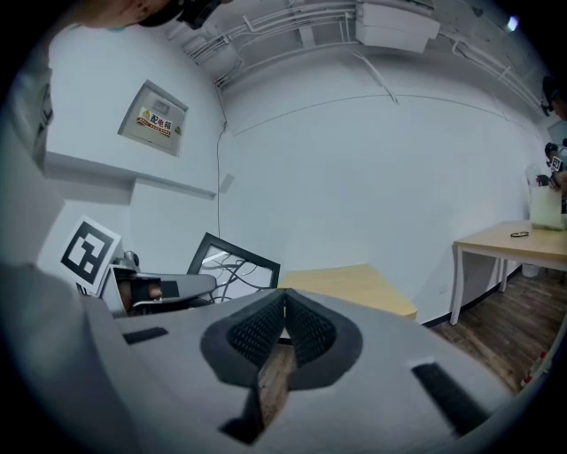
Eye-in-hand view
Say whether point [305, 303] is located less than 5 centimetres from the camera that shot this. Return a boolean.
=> False
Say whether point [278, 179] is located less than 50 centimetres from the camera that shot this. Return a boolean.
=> False
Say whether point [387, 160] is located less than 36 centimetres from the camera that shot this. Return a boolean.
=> False
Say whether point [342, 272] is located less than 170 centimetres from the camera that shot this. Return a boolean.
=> True
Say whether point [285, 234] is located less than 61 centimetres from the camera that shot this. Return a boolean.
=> False
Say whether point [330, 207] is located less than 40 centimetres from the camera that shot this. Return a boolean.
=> False
